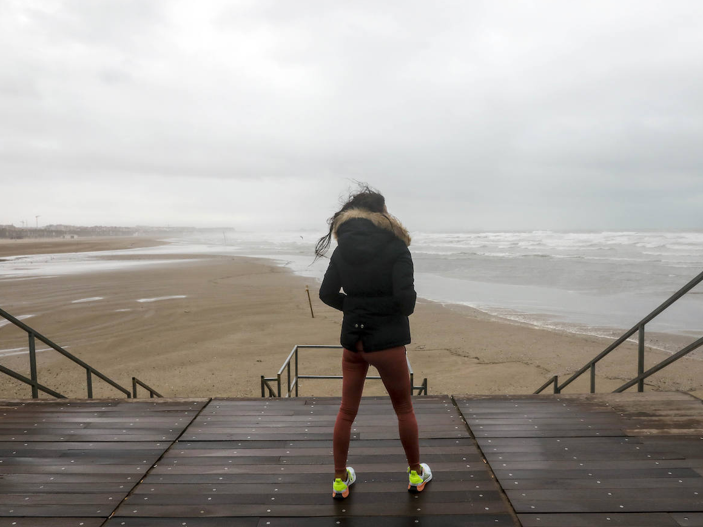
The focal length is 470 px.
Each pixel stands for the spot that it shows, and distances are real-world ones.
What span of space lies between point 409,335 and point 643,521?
1669mm

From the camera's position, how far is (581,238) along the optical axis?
190 ft

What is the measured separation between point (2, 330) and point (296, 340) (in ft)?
25.3

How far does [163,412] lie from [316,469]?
1.82 meters

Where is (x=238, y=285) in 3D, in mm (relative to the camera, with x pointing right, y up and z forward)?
(-4980, -1004, 20777)

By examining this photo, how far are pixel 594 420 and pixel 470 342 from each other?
753cm

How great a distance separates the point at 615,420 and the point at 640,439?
1.21ft

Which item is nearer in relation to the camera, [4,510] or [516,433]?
[4,510]

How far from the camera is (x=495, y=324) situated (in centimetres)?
1334

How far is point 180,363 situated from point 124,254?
3574cm

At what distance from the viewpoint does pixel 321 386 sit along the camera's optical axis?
29.6 ft

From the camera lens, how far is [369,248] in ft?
8.53

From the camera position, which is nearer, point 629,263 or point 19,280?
point 19,280

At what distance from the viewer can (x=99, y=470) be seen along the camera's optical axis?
329 centimetres

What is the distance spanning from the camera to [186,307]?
50.3 ft

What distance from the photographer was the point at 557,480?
3.08m

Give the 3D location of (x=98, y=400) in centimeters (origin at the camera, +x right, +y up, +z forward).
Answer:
(-250, -136, 467)

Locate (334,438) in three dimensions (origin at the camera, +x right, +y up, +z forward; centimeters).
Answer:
(-10, -105, 282)

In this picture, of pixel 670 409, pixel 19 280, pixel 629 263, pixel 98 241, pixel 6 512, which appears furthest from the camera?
pixel 98 241

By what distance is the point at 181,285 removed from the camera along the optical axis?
20369mm

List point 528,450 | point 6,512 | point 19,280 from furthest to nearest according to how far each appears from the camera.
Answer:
point 19,280 > point 528,450 > point 6,512

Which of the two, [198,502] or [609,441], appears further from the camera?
[609,441]

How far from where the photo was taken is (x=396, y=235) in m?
2.67
